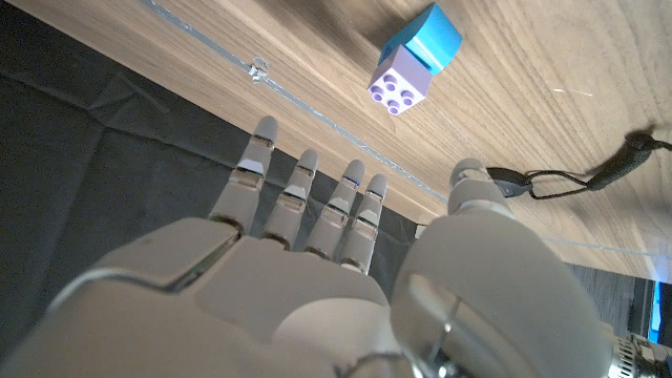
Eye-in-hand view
How far does point [481, 17] lie from the point of view of this shot? Measure in centimetres. Answer in a sentence.
By my estimate, point [481, 17] is 14.3 cm from the camera.
Is point [589, 189] nearer to the point the photo was taken from than point [189, 58]? Write 1 for yes and 0 for no.
1
Judge whether point [533, 93] lies more than 30 cm away from the camera. Write 1 for yes and 0 for no.
0
